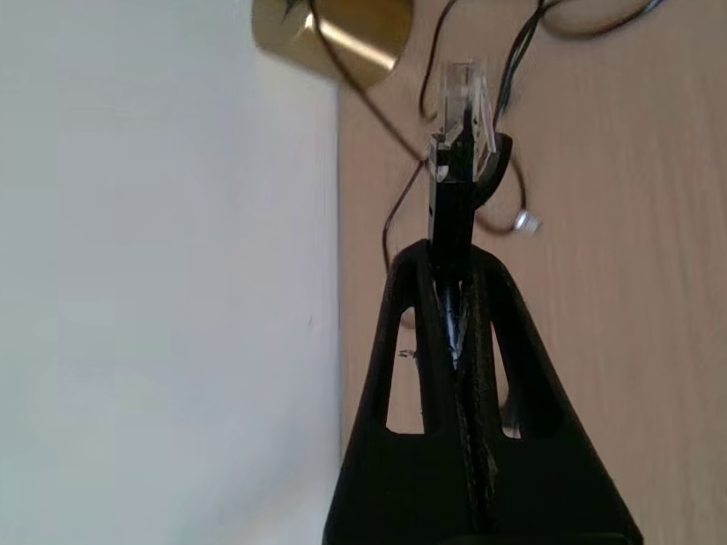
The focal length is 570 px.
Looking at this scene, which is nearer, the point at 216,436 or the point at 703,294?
the point at 703,294

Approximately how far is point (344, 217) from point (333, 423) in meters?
0.200

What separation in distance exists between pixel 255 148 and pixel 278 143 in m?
0.026

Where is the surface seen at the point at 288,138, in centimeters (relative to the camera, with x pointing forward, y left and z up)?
(55.8, 7.1, 12.8)

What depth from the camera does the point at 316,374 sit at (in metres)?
0.529

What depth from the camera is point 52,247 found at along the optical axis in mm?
410

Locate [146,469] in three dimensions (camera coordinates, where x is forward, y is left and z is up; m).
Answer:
(0.420, 0.156, -0.143)

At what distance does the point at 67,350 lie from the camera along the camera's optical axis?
40.2 centimetres

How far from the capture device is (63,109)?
431 millimetres

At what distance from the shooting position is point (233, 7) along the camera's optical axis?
0.545 m

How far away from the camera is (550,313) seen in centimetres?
38.5

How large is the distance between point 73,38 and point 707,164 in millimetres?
449

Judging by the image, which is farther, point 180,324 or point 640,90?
point 180,324

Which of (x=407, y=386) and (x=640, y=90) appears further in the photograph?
(x=407, y=386)

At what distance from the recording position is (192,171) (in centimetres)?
48.8

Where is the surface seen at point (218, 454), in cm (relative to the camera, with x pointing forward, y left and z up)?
(45.6, 11.4, -14.5)

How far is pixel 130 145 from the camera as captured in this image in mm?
458

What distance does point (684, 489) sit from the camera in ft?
0.997

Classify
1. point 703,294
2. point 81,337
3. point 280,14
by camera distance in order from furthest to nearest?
point 280,14 → point 81,337 → point 703,294

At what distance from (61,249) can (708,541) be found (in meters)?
0.444

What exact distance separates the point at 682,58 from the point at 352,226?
1.037 ft

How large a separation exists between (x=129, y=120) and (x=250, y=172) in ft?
0.351

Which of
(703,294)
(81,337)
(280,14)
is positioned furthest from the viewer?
(280,14)
